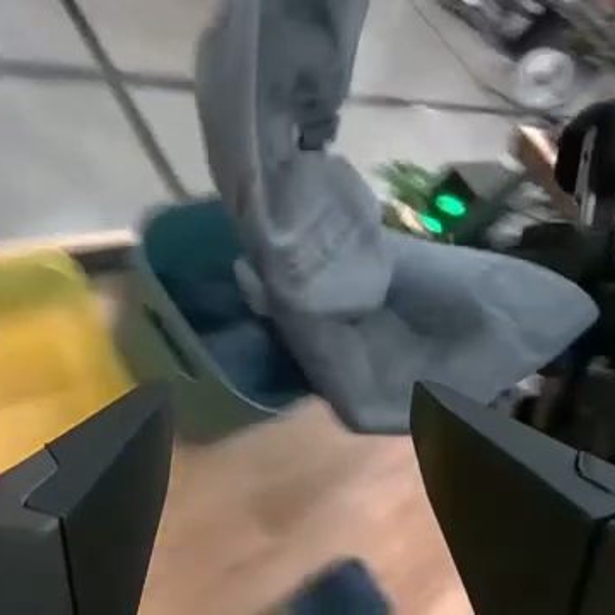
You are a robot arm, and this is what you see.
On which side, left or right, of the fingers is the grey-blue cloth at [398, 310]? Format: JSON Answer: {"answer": "right"}
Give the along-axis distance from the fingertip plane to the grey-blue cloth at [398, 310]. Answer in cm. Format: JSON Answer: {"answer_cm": 14.5}
